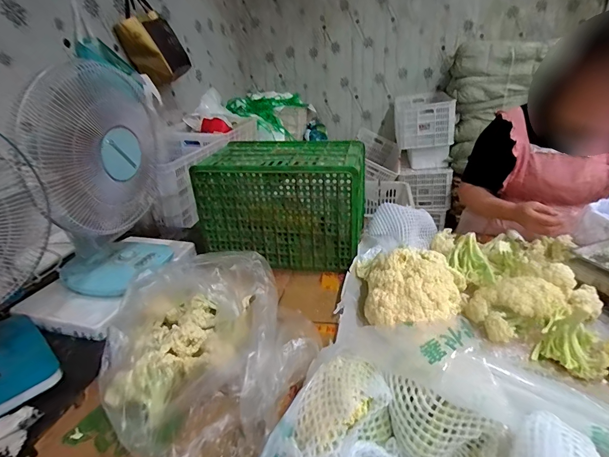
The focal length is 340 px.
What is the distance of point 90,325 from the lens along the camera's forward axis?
88.6 centimetres

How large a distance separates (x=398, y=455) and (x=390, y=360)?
13.0 cm

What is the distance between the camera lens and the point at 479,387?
467 mm

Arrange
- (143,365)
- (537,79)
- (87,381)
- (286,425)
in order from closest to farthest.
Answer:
(286,425) → (143,365) → (87,381) → (537,79)

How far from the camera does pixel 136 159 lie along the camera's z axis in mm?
947

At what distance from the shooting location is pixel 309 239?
1058mm

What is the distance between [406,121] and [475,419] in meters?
2.52

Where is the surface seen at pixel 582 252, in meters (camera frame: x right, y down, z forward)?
(0.746, 0.065, 0.923)

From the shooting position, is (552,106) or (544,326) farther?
(552,106)

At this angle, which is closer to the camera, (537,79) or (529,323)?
(529,323)

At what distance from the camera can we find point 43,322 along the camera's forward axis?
93.6 centimetres

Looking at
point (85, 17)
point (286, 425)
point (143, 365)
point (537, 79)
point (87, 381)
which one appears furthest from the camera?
point (85, 17)

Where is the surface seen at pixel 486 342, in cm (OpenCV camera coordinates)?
(40.8, 25.5, 76.9)

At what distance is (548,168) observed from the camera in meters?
1.04

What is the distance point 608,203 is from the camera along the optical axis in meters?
1.44

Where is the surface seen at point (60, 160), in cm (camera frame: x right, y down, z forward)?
(-56.5, -15.9, 80.2)

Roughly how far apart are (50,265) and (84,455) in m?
0.86

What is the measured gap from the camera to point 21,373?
2.399 feet

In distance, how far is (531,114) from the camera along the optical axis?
1.02 m

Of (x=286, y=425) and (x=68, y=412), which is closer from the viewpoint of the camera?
(x=286, y=425)

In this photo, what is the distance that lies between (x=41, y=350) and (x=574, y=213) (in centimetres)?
154.5

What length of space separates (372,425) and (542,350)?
45.8 centimetres

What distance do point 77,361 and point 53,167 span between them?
1.494 feet
